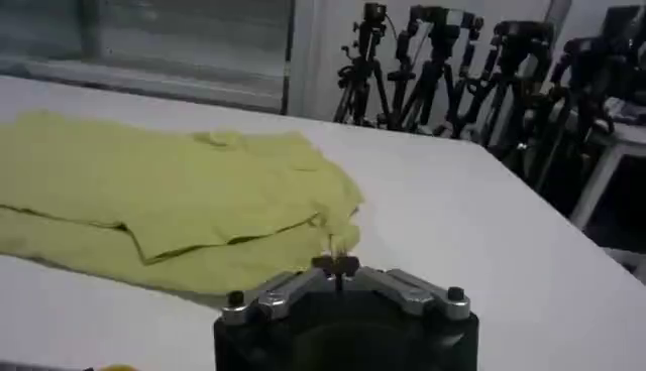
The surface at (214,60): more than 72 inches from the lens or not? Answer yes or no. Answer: no
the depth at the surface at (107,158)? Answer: 42.1 centimetres, roughly.
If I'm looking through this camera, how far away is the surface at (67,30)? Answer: The camera is 131.7 centimetres from the surface at (67,30).
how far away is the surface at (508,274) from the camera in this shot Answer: It's about 32.0 centimetres away.
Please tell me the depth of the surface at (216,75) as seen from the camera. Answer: I'd estimate 133.3 centimetres.
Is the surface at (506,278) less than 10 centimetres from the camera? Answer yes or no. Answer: no
